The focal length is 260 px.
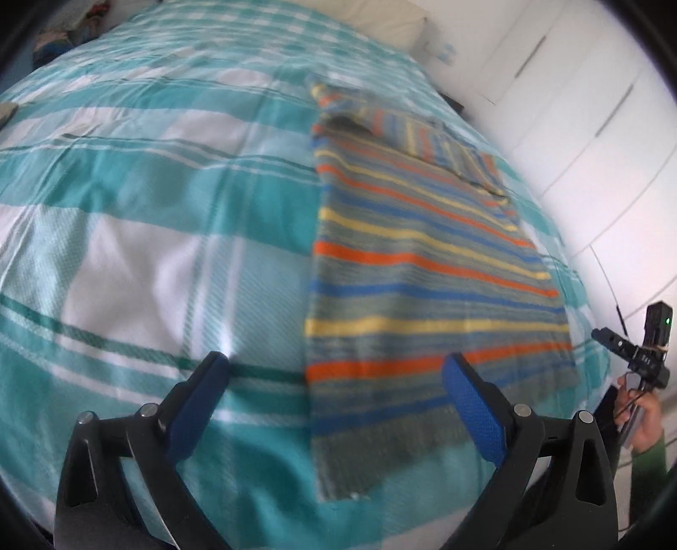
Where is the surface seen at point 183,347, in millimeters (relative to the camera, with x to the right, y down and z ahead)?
(-71, 31, 104)

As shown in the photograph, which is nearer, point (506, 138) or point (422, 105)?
point (422, 105)

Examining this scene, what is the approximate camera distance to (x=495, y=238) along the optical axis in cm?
26.4

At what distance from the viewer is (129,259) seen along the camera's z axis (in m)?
0.111

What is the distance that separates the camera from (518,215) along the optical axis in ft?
1.212

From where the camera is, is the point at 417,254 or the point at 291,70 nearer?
the point at 417,254

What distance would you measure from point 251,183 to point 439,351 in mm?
175

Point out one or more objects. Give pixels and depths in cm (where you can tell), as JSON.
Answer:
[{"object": "teal-and-white checked bedspread", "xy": [140, 220], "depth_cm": 12.5}, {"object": "green sleeve", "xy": [650, 469]}, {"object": "striped knit garment", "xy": [415, 270], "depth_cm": 18.1}]

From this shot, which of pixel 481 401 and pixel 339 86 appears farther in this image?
pixel 339 86

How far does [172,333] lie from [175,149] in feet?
0.515

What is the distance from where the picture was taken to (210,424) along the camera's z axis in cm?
9.0

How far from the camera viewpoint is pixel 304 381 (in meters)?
0.118

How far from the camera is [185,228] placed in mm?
136

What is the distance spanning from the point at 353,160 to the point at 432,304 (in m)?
0.153

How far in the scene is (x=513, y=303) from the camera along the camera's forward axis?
8.57 inches

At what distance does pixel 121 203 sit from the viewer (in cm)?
12.4

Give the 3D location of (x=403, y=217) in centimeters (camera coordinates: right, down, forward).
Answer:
(5.7, -5.2, 21.0)

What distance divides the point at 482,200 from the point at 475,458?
31.9 cm
